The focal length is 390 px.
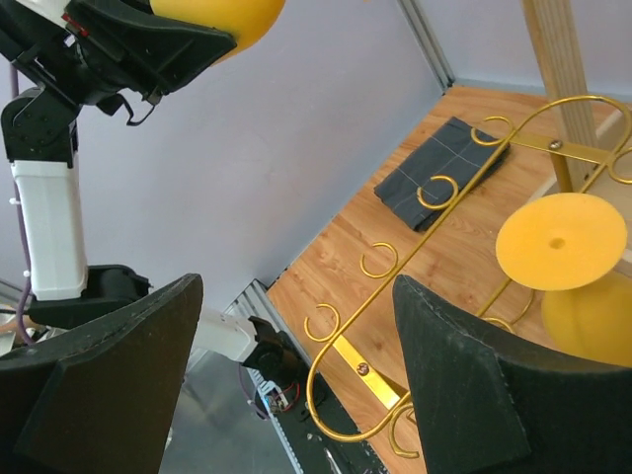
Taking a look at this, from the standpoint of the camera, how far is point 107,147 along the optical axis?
0.730m

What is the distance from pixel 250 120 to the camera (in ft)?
2.732

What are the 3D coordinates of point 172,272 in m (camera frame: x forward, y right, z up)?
(0.893, -0.328, -0.087)

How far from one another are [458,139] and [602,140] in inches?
9.98

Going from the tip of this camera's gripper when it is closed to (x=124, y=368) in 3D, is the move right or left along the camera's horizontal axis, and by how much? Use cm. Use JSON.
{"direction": "left", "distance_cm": 3.8}

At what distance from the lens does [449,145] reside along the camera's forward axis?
797 mm

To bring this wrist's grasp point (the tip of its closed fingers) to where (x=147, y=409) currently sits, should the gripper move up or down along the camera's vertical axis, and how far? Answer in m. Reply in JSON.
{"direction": "down", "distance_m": 0.027}

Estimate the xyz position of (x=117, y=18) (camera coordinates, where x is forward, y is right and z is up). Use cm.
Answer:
(30.6, -15.8, 17.4)

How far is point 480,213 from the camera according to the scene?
0.703m

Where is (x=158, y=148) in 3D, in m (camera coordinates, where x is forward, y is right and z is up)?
(0.770, -0.312, 0.173)

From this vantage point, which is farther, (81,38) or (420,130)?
(420,130)

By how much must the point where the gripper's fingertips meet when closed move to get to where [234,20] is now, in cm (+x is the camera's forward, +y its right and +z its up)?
(16.5, -5.8, 19.6)

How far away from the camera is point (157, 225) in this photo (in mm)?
834

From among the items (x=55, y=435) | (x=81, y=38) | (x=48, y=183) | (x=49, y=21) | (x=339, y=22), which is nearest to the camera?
(x=55, y=435)

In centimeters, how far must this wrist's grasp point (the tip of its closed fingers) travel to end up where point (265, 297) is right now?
81.0

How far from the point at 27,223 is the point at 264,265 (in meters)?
0.619

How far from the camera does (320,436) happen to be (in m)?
0.640

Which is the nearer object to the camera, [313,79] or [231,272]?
[313,79]

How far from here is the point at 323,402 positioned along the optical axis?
68.1 centimetres

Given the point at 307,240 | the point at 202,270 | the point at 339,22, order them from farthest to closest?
the point at 307,240 → the point at 202,270 → the point at 339,22

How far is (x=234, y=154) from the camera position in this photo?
84.7 cm

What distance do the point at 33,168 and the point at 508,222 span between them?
454 mm

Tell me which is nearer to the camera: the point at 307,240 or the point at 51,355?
the point at 51,355

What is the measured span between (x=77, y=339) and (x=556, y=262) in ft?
0.857

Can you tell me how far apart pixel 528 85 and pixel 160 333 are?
3.066 ft

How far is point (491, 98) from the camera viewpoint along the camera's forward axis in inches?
33.57

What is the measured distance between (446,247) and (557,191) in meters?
0.198
